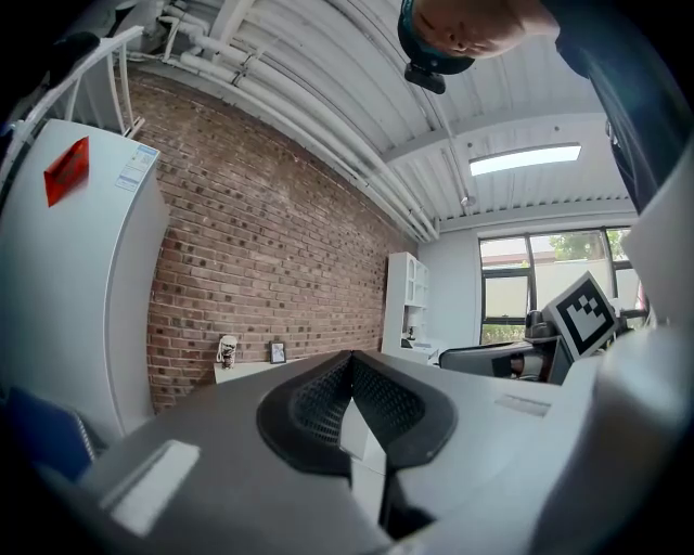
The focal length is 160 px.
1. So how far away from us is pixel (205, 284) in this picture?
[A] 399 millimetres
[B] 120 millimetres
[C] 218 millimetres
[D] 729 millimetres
D
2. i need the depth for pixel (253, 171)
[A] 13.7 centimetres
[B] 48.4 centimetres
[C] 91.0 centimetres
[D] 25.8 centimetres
C
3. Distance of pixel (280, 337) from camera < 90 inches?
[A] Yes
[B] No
A
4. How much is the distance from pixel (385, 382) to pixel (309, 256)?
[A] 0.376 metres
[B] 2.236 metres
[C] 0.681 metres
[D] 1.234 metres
D
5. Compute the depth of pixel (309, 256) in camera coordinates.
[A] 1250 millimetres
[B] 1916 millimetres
A
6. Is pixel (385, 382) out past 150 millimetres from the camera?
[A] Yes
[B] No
B
